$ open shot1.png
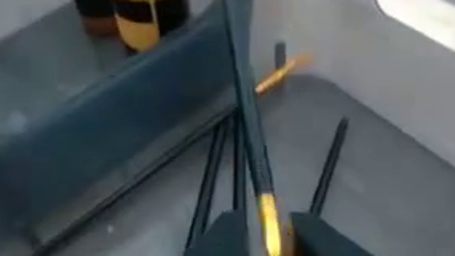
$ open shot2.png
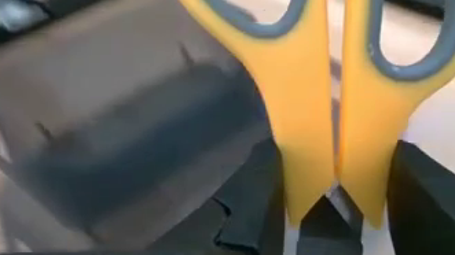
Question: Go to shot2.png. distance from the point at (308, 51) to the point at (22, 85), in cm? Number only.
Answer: 48.0

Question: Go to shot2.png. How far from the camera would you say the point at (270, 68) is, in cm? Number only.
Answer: 8.6

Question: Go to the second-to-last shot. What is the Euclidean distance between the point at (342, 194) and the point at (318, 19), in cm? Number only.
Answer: 8.7

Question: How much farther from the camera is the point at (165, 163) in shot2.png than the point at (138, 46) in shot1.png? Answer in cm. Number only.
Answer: 9.5

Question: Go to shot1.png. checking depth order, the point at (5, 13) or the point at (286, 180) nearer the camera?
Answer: point at (286, 180)

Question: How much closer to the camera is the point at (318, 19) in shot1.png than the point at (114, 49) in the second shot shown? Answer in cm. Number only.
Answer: 25.7

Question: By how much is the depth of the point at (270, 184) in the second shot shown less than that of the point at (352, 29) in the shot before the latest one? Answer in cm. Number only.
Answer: 16.4

